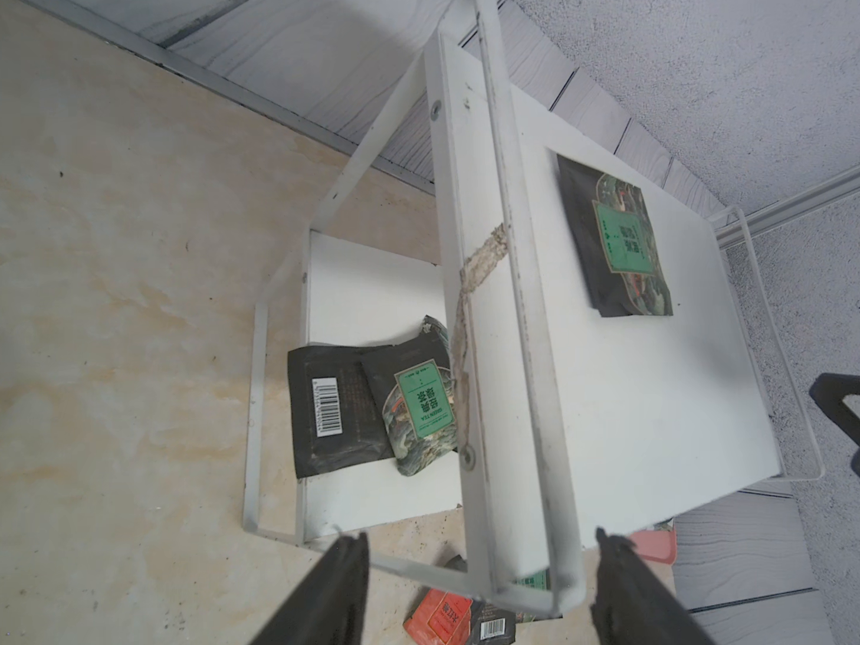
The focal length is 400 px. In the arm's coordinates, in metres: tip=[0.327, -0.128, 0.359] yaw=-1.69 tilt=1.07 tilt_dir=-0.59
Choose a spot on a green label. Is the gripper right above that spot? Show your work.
Green label: at (421, 383)
Spot straight below the gripper: (213, 524)
Error right in the picture ≈ 0.090 m
Error up in the picture ≈ 0.092 m
Picture right, in the arm's axes = (cos(yaw), sin(yaw)) = (cos(-1.69), sin(-1.69)) = (-0.119, -0.993)
Picture up, in the arm's axes = (-sin(yaw), cos(yaw)) = (0.993, -0.119)
Move = error right · picture right + error up · picture up = 0.090 · (-0.119, -0.993) + 0.092 · (0.993, -0.119) = (0.081, -0.100) m
New position = tip + move = (0.327, -0.128) + (0.081, -0.100) = (0.408, -0.228) m
Length of the move = √(0.081² + (-0.100)²) = 0.129 m
Lined up (within 0.02 m)? 0.129 ≥ 0.02, so no
